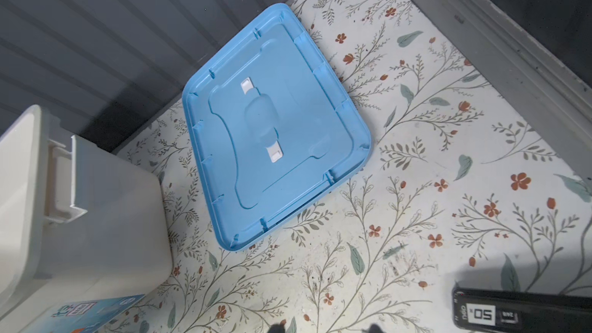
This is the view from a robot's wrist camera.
nearer the camera? the floral table cover seen at <466, 204> or the blue lid seen at <281, 136> The floral table cover
Planning a pinch grasp on the blue lid seen at <281, 136>: how wide is it? 25.1 cm
For the log: distance between the blue lid seen at <281, 136> and the floral table cover seen at <466, 204>? 24.7 cm
